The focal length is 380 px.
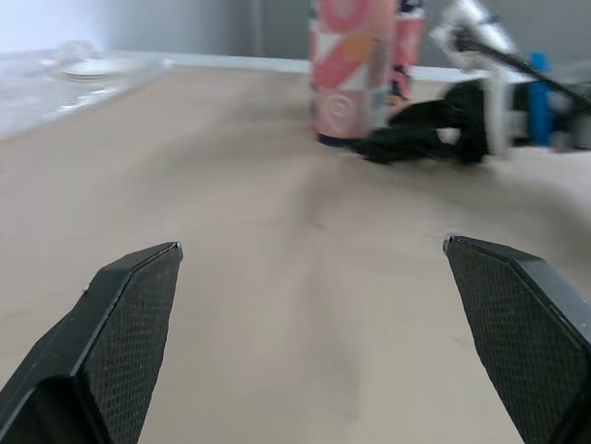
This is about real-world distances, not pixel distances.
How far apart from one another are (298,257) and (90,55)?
0.67m

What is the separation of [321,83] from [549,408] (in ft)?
1.03

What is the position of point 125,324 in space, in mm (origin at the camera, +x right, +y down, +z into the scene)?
(-31, 18, 68)

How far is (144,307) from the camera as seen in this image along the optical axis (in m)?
0.08

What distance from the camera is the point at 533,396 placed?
6.8 centimetres

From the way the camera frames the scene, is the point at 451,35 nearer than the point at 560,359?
No

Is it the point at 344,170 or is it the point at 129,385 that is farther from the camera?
the point at 344,170

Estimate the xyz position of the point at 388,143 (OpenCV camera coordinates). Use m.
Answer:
(0.077, -0.065, 0.314)

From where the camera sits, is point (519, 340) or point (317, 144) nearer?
point (519, 340)

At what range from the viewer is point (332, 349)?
17.6cm

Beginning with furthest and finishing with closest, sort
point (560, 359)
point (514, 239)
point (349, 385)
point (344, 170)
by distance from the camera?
point (344, 170)
point (514, 239)
point (349, 385)
point (560, 359)

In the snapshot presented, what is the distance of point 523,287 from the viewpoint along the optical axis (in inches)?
2.75

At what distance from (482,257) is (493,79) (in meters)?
0.24

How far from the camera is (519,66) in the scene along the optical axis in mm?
251

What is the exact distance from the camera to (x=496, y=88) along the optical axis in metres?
0.27

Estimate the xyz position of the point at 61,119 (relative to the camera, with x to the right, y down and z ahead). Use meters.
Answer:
(-0.265, -0.117, 0.425)

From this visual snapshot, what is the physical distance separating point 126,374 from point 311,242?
18.1 cm

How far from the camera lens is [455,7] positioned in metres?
0.30

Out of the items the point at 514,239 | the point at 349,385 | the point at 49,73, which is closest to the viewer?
the point at 349,385

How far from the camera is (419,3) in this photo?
399 mm

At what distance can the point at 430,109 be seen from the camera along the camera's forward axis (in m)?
0.31

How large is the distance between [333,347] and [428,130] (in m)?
0.20
